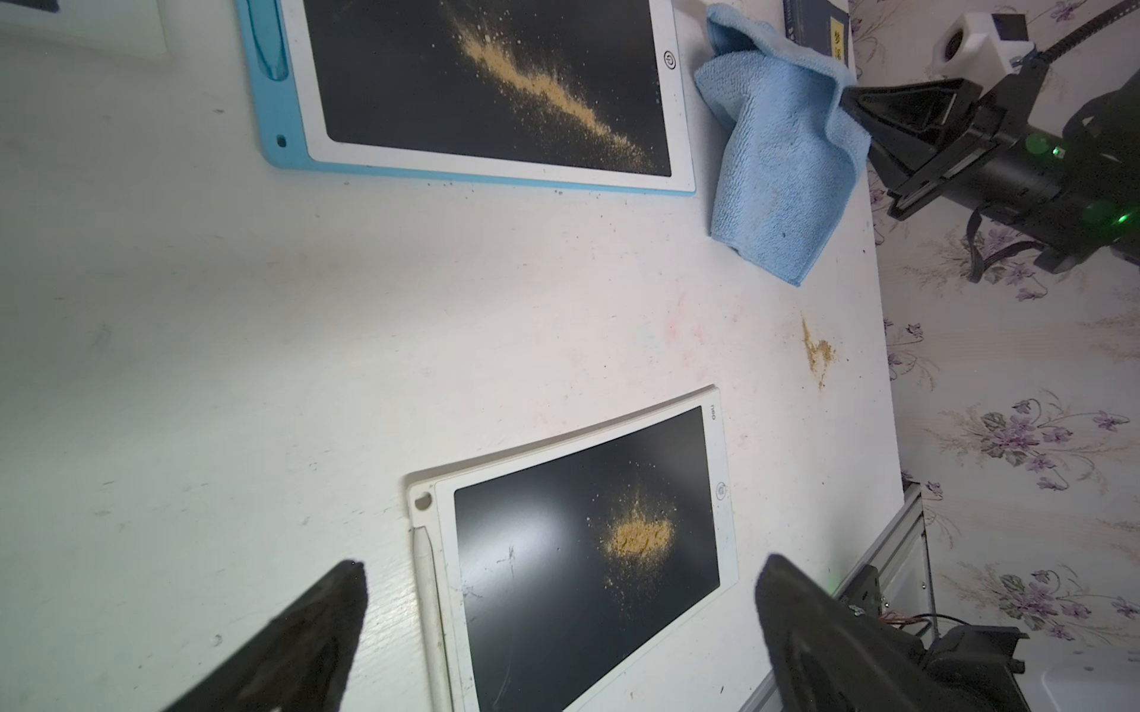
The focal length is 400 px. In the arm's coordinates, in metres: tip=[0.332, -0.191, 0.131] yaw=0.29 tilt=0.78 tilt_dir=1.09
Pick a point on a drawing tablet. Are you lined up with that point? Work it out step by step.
Drawing tablet: at (576, 542)
Where the gripper would land if it went straight down: (423, 475)
Error right in the image: about 0.093 m
Error up in the image: about -0.052 m
Image right, in the arm's axes = (cos(yaw), sin(yaw)) = (cos(0.29), sin(0.29)) = (0.958, 0.286)
Image up, in the arm's axes = (-sin(yaw), cos(yaw)) = (-0.286, 0.958)
Move = error right * image right + error up * image up = 0.093 * (0.958, 0.286) + (-0.052) * (-0.286, 0.958) = (0.104, -0.023) m
New position = tip + move = (0.332, -0.191) + (0.104, -0.023) = (0.436, -0.214) m
Distance to move = sqrt(0.104^2 + (-0.023)^2) = 0.107 m
Lined up (within 0.02 m)? 0.107 >= 0.02, so no
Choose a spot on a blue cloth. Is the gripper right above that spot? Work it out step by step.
Blue cloth: at (769, 85)
Where the gripper would land if it went straight down: (423, 475)
Error right in the image: about 0.252 m
Error up in the image: about 0.259 m
Image right, in the arm's axes = (cos(yaw), sin(yaw)) = (cos(0.29), sin(0.29)) = (0.958, 0.286)
Image up, in the arm's axes = (-sin(yaw), cos(yaw)) = (-0.286, 0.958)
Move = error right * image right + error up * image up = 0.252 * (0.958, 0.286) + 0.259 * (-0.286, 0.958) = (0.167, 0.320) m
New position = tip + move = (0.332, -0.191) + (0.167, 0.320) = (0.499, 0.129) m
Distance to move = sqrt(0.167^2 + 0.320^2) = 0.361 m
Lined up (within 0.02 m)? 0.361 >= 0.02, so no
